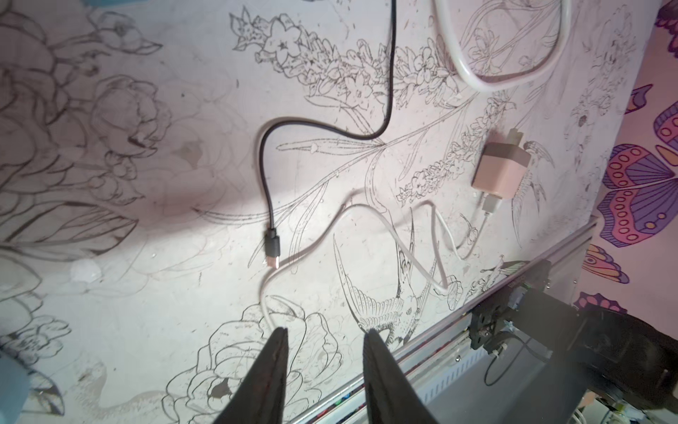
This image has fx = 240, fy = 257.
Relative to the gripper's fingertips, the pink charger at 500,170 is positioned sixteen centimetres right, two centimetres up and fifteen centimetres forward.
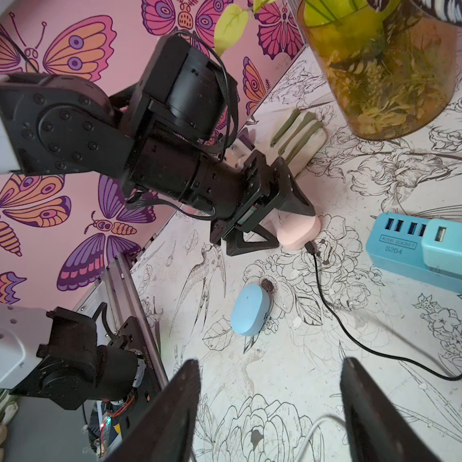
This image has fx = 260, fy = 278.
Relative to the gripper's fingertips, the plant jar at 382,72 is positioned thirteen centimetres right, ten centimetres up and twenty-seven centimetres forward.
